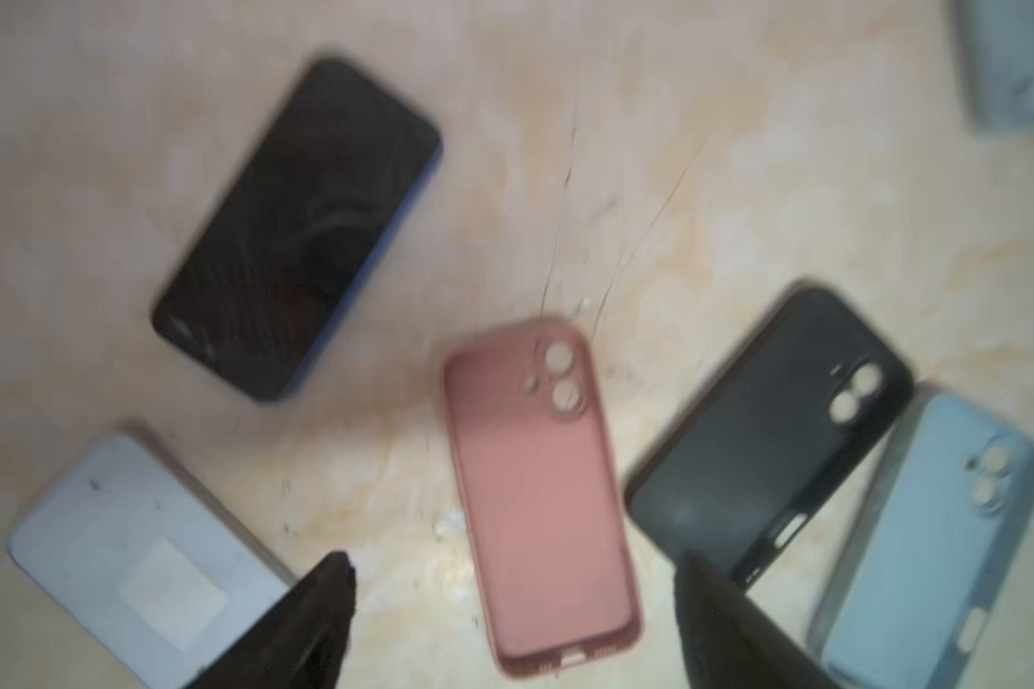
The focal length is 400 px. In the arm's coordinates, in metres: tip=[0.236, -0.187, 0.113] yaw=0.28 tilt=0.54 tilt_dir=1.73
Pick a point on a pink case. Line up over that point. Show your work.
Pink case: pixel (539, 489)
Where the gripper would land: (494, 477)
Gap right in the picture ≈ 0.022 m
Gap up in the picture ≈ -0.005 m
Picture right, in the arm's axes = (cos(yaw), sin(yaw)) = (cos(0.28), sin(0.28)) = (0.961, 0.276)
Picture up, in the arm's axes = (-sin(yaw), cos(yaw)) = (-0.276, 0.961)
Move = gap right · picture right + gap up · picture up = 0.022 · (0.961, 0.276) + (-0.005) · (-0.276, 0.961) = (0.023, 0.001) m
Goal = tip + move = (0.236, -0.187) + (0.023, 0.001) = (0.259, -0.186) m
Length of the move = √(0.023² + 0.001²) = 0.023 m
Lined up before the move (within 0.02 m)? 0.023 ≥ 0.02, so no
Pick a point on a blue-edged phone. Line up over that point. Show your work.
Blue-edged phone: pixel (294, 233)
Where the gripper would land: (494, 477)
Gap right in the picture ≈ -0.093 m
Gap up in the picture ≈ 0.108 m
Picture right, in the arm's axes = (cos(yaw), sin(yaw)) = (cos(0.28), sin(0.28)) = (0.961, 0.276)
Picture up, in the arm's axes = (-sin(yaw), cos(yaw)) = (-0.276, 0.961)
Move = gap right · picture right + gap up · picture up = -0.093 · (0.961, 0.276) + 0.108 · (-0.276, 0.961) = (-0.119, 0.078) m
Goal = tip + move = (0.236, -0.187) + (-0.119, 0.078) = (0.117, -0.109) m
Length of the move = √((-0.119)² + 0.078²) = 0.142 m
Lined up before the move (within 0.02 m)? 0.142 ≥ 0.02, so no
